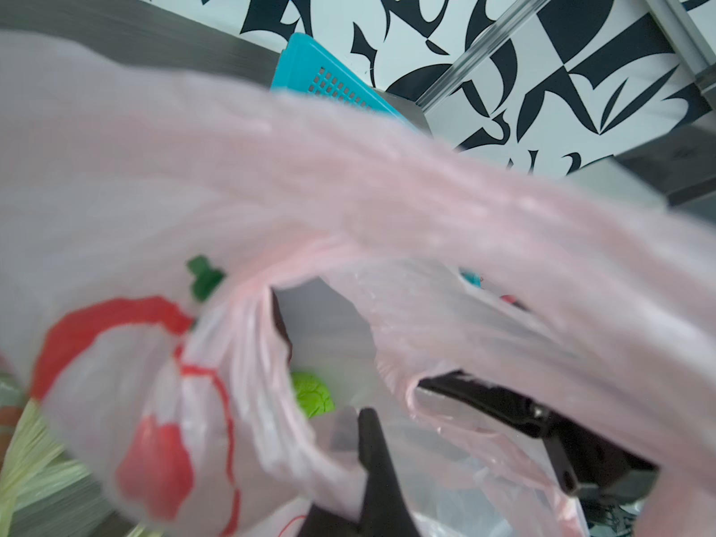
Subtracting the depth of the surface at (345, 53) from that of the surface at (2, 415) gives -40.6 cm.
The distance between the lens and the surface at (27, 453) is 18.8 cm.
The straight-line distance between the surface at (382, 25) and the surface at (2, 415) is 71.6 cm.
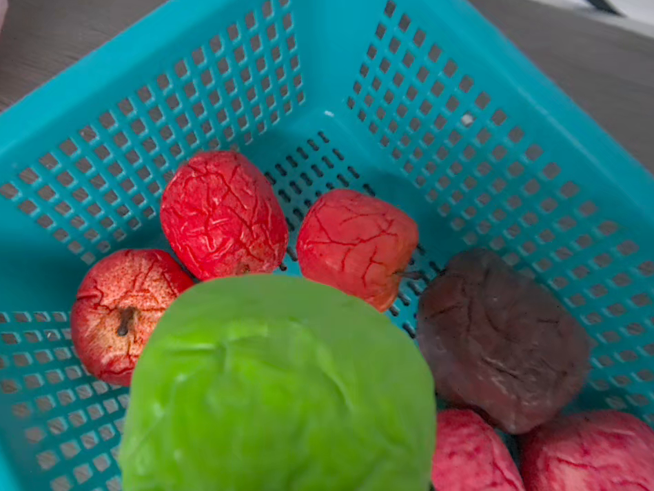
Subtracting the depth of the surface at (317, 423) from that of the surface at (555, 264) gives 16.9 cm.
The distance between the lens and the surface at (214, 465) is 6.8 cm.
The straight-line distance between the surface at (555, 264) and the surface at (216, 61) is 19.2 cm.
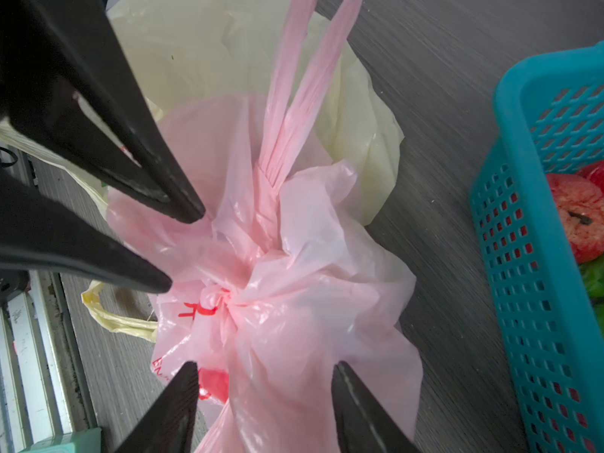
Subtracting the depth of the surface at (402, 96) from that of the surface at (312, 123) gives -18.7 cm.
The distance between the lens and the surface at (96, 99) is 6.6 cm.
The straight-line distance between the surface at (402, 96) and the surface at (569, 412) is 27.2 cm.
